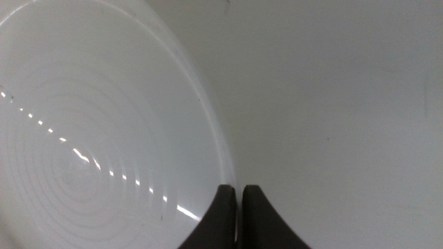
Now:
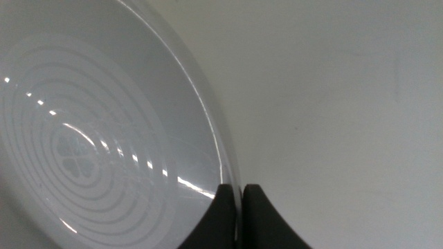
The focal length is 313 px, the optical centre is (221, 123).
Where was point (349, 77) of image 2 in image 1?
[377, 89]
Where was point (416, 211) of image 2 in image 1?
[440, 230]
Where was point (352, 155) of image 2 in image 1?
[378, 169]
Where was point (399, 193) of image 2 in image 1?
[423, 210]
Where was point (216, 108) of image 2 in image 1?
[242, 116]
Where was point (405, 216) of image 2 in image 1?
[429, 235]
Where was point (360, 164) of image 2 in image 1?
[386, 178]
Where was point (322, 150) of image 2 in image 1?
[347, 162]
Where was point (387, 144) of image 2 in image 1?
[413, 158]
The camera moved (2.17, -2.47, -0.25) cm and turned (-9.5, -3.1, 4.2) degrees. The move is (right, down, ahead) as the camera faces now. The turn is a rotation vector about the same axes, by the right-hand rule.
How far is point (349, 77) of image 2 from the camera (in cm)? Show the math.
Same point in image 1: (377, 89)
Lens distortion: small
With the camera's turn undone = (377, 89) rotated by (9.5, 3.1, -4.2) degrees = (400, 20)
Disparity in y = 20 - 77 = -57 px
Pixels from centre = 20 - 123 = -103 px
Depth = (focal length × move down - pixels from centre × move ahead) / disparity = (313 × (-2.47) - (-103) × (-0.25)) / (-57) = (-773.11 - 25.75) / (-57) = -798.86 / (-57) = 14.0 cm
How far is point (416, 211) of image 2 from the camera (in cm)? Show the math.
Same point in image 1: (440, 230)
Lens distortion: small
With the camera's turn undone = (440, 230) rotated by (9.5, 3.1, -4.2) degrees = (463, 161)
Disparity in y = 161 - 211 = -50 px
Pixels from centre = 161 - 123 = 38 px
Depth = (focal length × move down - pixels from centre × move ahead) / disparity = (313 × (-2.47) - 38 × (-0.25)) / (-50) = (-773.11 - (-9.5)) / (-50) = -763.61 / (-50) = 15.3 cm
